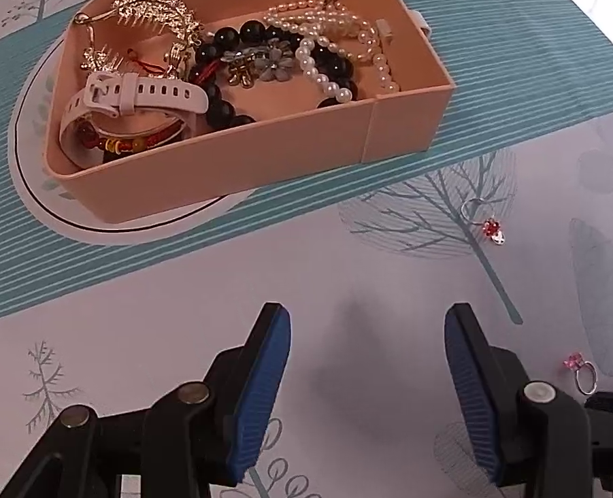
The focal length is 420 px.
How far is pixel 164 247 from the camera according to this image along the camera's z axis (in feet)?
0.60

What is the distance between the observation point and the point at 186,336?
0.554 feet

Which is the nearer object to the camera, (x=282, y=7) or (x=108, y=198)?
(x=108, y=198)

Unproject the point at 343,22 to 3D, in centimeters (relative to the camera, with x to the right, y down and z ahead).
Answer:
(1.8, -12.4, 20.5)

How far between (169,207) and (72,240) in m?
0.06

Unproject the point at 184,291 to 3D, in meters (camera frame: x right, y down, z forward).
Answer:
(-0.053, 0.019, 0.175)

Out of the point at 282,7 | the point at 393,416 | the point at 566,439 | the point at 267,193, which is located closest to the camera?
the point at 566,439

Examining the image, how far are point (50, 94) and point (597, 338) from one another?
0.34 meters

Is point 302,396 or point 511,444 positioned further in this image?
point 302,396

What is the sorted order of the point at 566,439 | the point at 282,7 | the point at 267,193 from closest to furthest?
the point at 566,439 < the point at 267,193 < the point at 282,7

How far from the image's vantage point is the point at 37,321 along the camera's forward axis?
0.17 meters

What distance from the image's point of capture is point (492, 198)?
0.19 m

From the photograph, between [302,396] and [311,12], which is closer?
[302,396]

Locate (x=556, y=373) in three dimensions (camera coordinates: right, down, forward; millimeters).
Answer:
(111, 61, 159)

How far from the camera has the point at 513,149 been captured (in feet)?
0.66

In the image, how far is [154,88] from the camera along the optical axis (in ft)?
0.50

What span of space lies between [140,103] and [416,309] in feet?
0.46

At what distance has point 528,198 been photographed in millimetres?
189

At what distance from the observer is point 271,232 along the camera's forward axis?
184mm

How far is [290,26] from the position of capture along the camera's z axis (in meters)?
0.20

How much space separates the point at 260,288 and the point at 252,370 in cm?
8.6

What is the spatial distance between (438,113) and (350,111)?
4.2 centimetres

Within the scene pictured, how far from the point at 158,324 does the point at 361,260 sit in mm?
92
